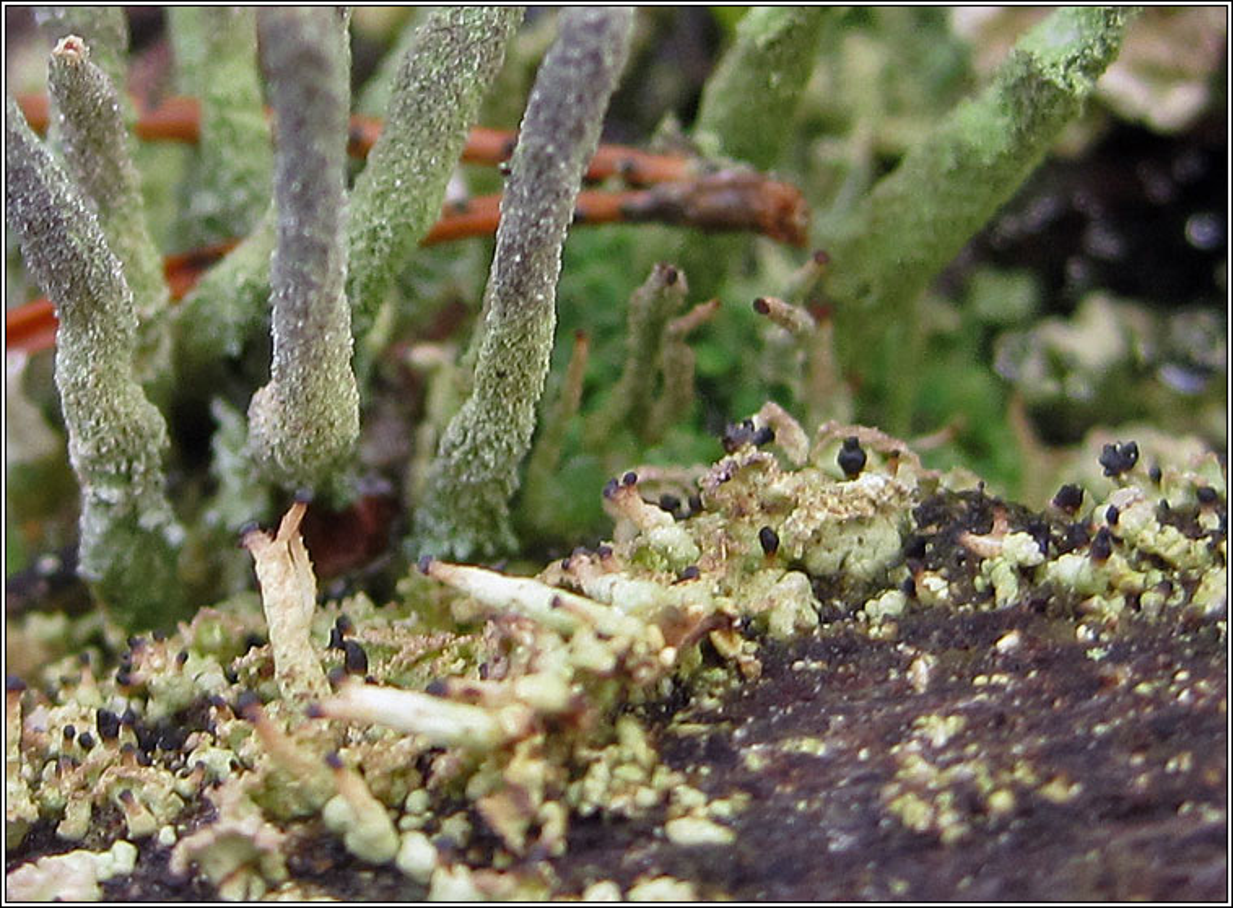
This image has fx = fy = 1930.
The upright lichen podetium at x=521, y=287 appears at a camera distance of 4.4 centimeters.
